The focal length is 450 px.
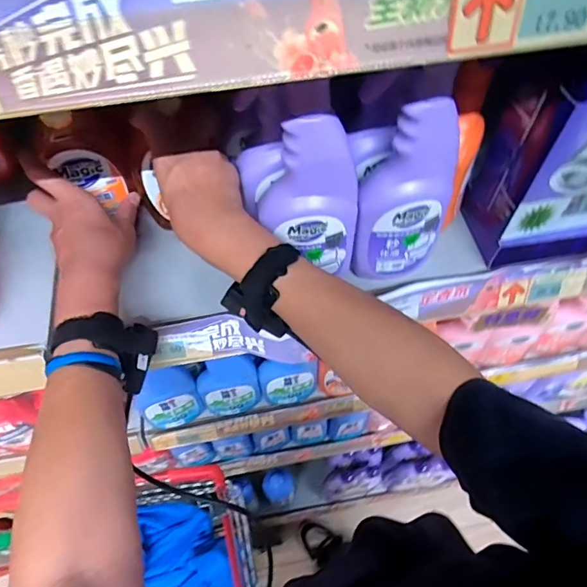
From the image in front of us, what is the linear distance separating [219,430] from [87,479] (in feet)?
1.540

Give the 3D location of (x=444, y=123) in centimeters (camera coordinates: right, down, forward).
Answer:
(12.5, -13.9, 38.5)

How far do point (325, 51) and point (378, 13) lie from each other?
0.106 ft

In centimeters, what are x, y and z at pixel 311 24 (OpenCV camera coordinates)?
(1.0, -13.8, 24.4)

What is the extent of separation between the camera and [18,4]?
0.714ft

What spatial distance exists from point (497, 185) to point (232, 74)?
1.179 feet

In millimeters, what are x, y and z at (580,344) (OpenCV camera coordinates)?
(494, 89, 773)

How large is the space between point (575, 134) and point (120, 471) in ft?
1.515

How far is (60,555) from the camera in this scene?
0.276 m

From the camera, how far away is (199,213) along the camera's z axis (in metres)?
0.406

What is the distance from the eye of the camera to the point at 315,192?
42.3 centimetres

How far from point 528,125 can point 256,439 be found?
77.7 cm

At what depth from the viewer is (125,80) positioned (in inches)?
9.61

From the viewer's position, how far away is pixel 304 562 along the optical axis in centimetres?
122.9

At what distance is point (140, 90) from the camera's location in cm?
25.0

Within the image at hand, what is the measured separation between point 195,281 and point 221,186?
0.143 m

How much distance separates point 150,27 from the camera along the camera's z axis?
0.233m

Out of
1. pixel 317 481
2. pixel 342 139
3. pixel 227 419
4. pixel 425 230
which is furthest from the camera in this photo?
pixel 317 481

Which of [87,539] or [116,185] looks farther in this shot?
[116,185]

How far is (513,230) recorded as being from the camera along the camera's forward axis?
48.9 centimetres

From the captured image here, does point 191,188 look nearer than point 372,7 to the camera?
No

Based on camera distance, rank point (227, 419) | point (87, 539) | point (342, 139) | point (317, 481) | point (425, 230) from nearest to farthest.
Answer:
1. point (87, 539)
2. point (342, 139)
3. point (425, 230)
4. point (227, 419)
5. point (317, 481)

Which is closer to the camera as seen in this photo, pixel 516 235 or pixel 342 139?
pixel 342 139
